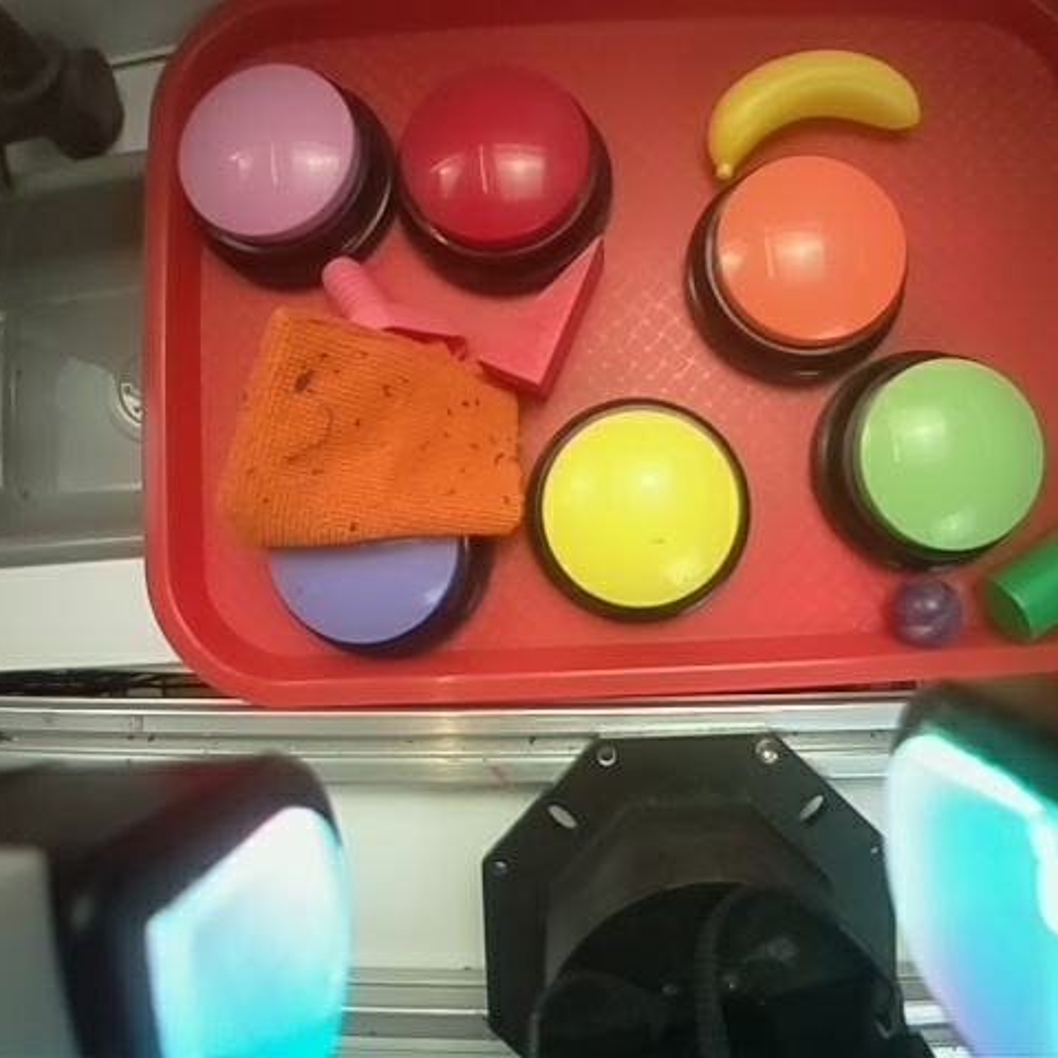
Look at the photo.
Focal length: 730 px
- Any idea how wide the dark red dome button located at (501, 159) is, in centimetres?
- roughly 7.9 cm
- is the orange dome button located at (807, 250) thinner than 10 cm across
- yes
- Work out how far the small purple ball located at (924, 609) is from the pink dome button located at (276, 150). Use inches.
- About 12.7 in.
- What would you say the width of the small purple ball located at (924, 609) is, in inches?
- 1.1 in
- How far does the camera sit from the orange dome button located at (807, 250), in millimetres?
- Its depth is about 273 mm.
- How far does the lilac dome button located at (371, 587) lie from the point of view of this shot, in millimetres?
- Roughly 278 mm.
